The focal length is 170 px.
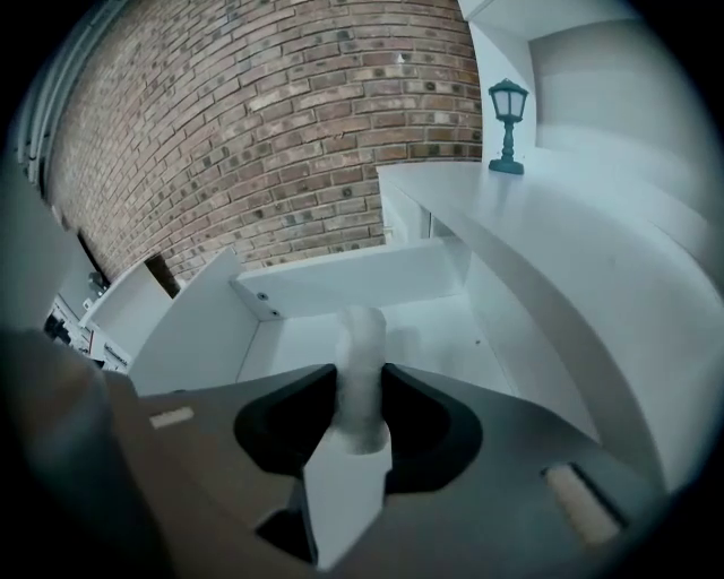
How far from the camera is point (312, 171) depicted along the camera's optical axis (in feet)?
1.839

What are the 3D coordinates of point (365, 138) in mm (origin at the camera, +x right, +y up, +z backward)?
(12, 514, -496)

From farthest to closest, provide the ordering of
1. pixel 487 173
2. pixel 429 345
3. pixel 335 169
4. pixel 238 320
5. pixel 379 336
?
pixel 335 169
pixel 487 173
pixel 238 320
pixel 429 345
pixel 379 336

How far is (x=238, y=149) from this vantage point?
46.5 cm

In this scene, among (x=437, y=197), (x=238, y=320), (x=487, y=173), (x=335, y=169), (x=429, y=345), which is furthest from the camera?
(x=335, y=169)

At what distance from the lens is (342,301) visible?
209 millimetres

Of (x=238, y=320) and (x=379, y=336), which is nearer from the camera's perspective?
(x=379, y=336)

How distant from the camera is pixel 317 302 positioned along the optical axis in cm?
20.9

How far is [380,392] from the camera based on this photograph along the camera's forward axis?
0.096 metres

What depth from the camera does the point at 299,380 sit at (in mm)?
70

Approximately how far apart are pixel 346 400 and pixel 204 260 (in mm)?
1132

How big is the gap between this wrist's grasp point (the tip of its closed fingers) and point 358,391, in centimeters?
1.9

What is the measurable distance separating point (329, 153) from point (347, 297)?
1.943ft

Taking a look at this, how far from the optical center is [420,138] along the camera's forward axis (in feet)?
1.620

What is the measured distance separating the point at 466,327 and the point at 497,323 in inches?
1.63

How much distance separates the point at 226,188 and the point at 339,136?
511mm

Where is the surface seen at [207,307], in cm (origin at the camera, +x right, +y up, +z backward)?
(-16.9, -2.5, -14.8)

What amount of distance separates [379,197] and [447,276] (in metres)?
0.563

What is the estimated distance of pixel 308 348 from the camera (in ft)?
0.617

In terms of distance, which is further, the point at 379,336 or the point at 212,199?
the point at 212,199

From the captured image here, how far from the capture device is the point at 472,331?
0.166 metres

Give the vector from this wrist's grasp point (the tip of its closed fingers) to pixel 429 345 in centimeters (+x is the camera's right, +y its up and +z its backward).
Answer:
(7.7, -1.2, -6.1)

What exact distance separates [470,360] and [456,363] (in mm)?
15

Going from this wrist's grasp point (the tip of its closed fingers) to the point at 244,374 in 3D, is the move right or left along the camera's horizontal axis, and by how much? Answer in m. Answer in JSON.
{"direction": "left", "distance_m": 0.136}

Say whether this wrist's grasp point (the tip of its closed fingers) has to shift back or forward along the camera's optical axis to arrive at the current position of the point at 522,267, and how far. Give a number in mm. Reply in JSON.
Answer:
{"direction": "back", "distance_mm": 48}

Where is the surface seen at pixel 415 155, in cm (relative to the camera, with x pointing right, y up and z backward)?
(19.9, 48.1, -53.6)

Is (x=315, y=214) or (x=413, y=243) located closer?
(x=413, y=243)
